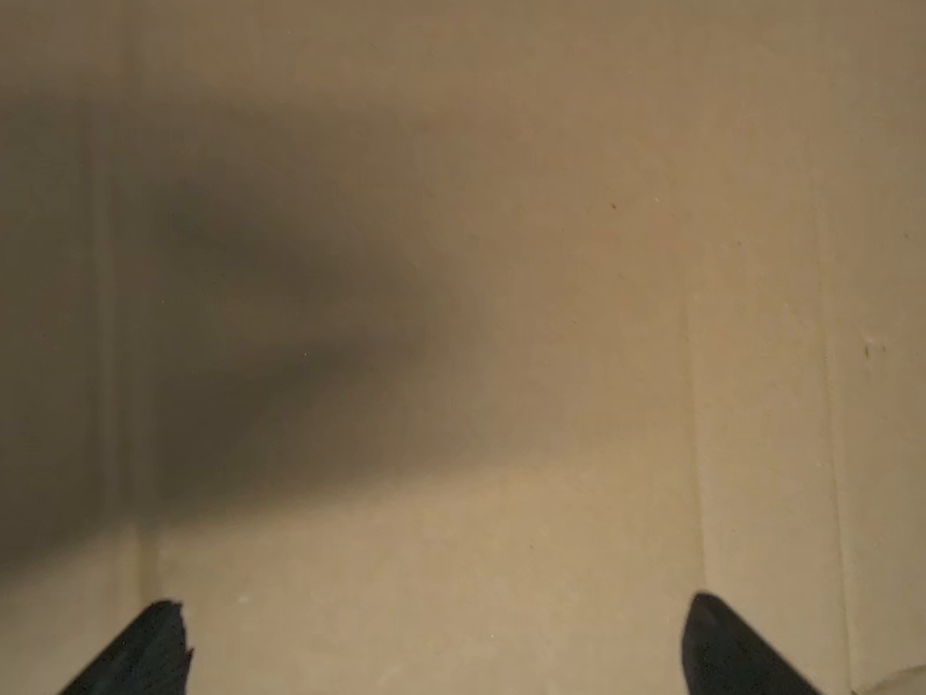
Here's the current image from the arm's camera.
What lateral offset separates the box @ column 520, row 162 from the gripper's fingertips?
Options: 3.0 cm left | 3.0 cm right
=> 3.0 cm right
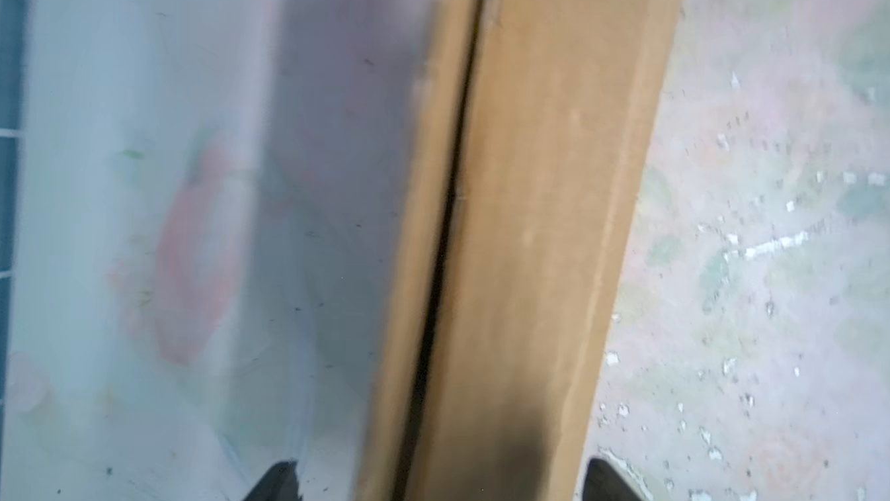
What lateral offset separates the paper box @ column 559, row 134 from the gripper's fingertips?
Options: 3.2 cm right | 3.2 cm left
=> 3.2 cm right
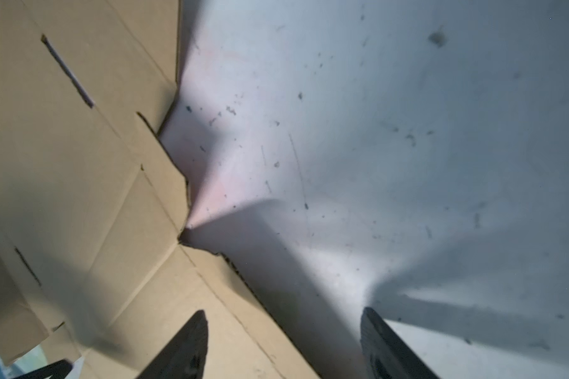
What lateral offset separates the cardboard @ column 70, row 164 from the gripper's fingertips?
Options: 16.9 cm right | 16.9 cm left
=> 16.9 cm left
